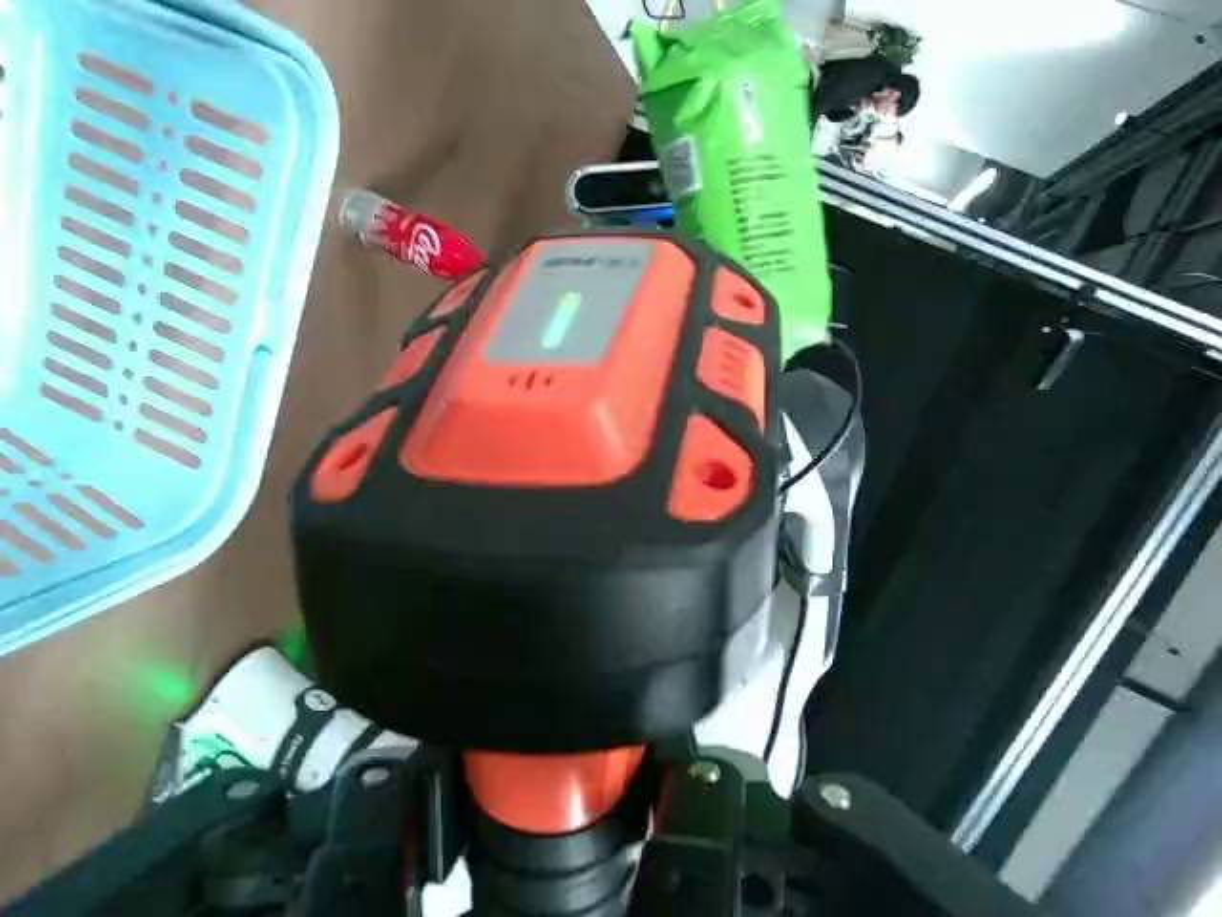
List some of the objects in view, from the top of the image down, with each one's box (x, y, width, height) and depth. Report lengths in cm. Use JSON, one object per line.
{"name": "light blue plastic basket", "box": [0, 0, 338, 653], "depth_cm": 43.1}
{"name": "green plastic package", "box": [630, 0, 201, 357], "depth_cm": 31.8}
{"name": "red Coca-Cola bottle", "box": [340, 189, 145, 90], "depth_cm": 73.0}

